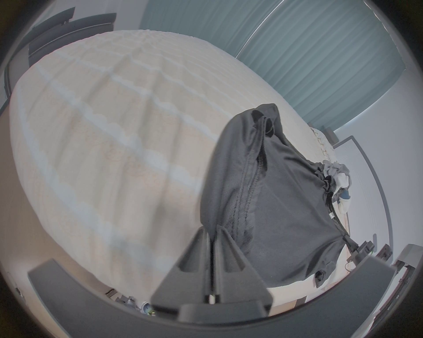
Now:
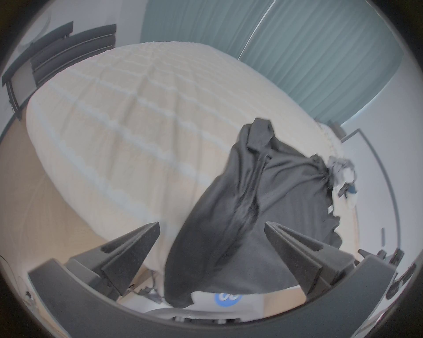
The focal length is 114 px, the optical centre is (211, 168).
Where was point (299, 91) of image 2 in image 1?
[294, 94]
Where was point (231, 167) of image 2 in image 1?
[218, 161]
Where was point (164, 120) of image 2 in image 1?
[137, 99]
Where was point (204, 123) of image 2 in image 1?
[187, 106]
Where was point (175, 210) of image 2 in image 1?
[132, 218]
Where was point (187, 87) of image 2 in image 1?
[174, 69]
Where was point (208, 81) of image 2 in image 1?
[199, 68]
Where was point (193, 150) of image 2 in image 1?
[168, 135]
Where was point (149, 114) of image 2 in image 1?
[120, 92]
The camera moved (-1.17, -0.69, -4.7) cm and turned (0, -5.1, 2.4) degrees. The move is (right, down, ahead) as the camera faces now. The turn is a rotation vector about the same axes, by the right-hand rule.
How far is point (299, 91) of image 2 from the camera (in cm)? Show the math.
In image 1: (294, 94)
Lens distortion: too large to triangulate
Depth by eye ≈ 105.4 cm
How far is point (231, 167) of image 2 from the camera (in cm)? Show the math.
In image 1: (218, 161)
Lens distortion: small
Corrected for the turn = (218, 161) rotated by (0, 5.1, -2.4) degrees = (228, 160)
Parallax in y = 160 - 167 = -7 px, too small to triangulate
Depth by eye ≈ 17.5 cm
